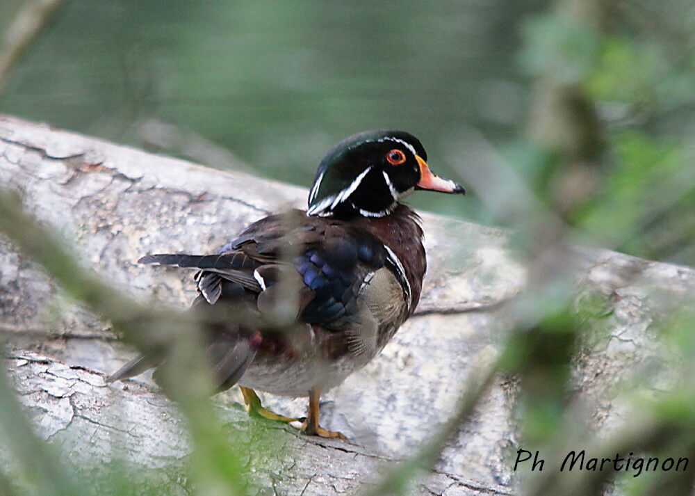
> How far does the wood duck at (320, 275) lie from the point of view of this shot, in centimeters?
102.6 cm
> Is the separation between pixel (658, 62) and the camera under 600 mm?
no
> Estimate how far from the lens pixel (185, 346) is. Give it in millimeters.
626 mm
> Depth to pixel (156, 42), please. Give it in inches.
56.4 in
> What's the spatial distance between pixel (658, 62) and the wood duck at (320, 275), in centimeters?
30.8 cm
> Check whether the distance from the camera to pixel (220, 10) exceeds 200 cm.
no
